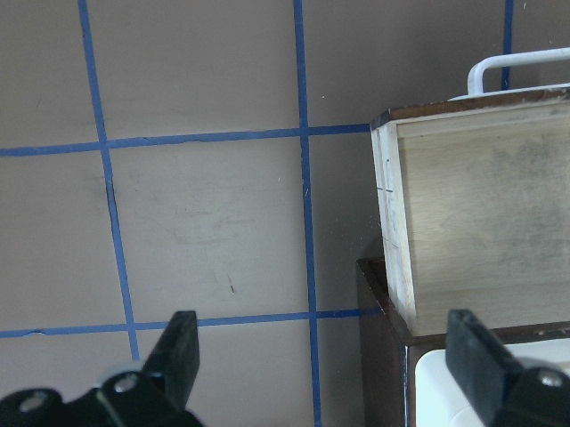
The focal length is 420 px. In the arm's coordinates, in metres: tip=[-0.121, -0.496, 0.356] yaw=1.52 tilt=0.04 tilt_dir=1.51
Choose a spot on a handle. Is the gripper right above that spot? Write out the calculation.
Handle: pixel (550, 55)
Spot straight below the gripper: (297, 184)
Gap right in the picture ≈ 0.212 m
Gap up in the picture ≈ 0.125 m
Picture right, in the arm's axes = (cos(yaw), sin(yaw)) = (cos(1.52), sin(1.52)) = (0.051, 0.999)
Picture up, in the arm's axes = (-sin(yaw), cos(yaw)) = (-0.999, 0.051)
Move = gap right · picture right + gap up · picture up = 0.212 · (0.051, 0.999) + 0.125 · (-0.999, 0.051) = (-0.114, 0.218) m
New position = tip + move = (-0.121, -0.496) + (-0.114, 0.218) = (-0.235, -0.278) m
Distance to move = √((-0.114)² + 0.218²) = 0.246 m
Lined up (within 0.02 m)? 0.246 ≥ 0.02, so no
